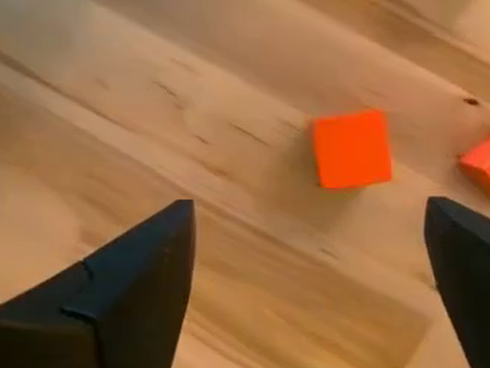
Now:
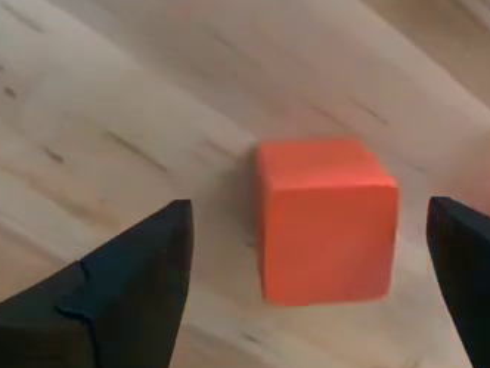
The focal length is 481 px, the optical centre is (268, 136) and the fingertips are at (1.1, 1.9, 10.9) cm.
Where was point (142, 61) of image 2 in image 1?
[247, 82]
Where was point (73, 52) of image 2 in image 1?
[210, 81]
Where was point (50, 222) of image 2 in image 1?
[203, 181]
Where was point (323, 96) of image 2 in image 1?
[346, 88]
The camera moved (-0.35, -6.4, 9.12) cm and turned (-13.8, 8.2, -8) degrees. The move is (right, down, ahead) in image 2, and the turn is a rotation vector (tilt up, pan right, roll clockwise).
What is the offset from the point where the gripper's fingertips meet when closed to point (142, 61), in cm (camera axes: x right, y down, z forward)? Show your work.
Same point in image 1: (247, 82)
Lens distortion: small
Without the rotation = (247, 82) rotated by (13.8, -8.2, 8) degrees = (191, -50)
Disparity in y = -50 - 61 = -111 px
Pixels from centre = -50 - 136 = -186 px
Depth = (focal length * move down - pixels from centre * move ahead) / disparity = (481 * (-6.4) - (-186) * 9.12) / (-111) = (-3078.4 - (-1696.32)) / (-111) = -1382.08 / (-111) = 12.5 cm
Right of the camera = (x - centre x) * depth / focal length = (142 - 268) * 12.5 / 481 = -3.3 cm
Down from the camera = (y - centre y) * depth / focal length = (61 - 136) * 12.5 / 481 = -1.9 cm
From the fingertips = (right, down, depth) - fingertips = (-3.3, -1.9, 12.5) - (1.1, 1.9, 10.9) = (-4.4, -3.8, 1.6) cm
Would the fingertips close on that exact spot? no
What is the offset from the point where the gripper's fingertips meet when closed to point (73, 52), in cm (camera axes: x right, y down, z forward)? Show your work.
Same point in image 1: (210, 81)
Lens distortion: small
Without the rotation = (210, 81) rotated by (13.8, -8.2, 8) degrees = (150, -59)
Disparity in y = -59 - 52 = -111 px
Pixels from centre = -59 - 136 = -195 px
Depth = (focal length * move down - pixels from centre * move ahead) / disparity = (481 * (-6.4) - (-195) * 9.12) / (-111) = (-3078.4 - (-1778.4)) / (-111) = -1300 / (-111) = 11.7 cm
Right of the camera = (x - centre x) * depth / focal length = (73 - 268) * 11.7 / 481 = -4.7 cm
Down from the camera = (y - centre y) * depth / focal length = (52 - 136) * 11.7 / 481 = -2.0 cm
From the fingertips = (right, down, depth) - fingertips = (-4.7, -2.0, 11.7) - (1.1, 1.9, 10.9) = (-5.8, -3.9, 0.8) cm
Would the fingertips close on that exact spot? no
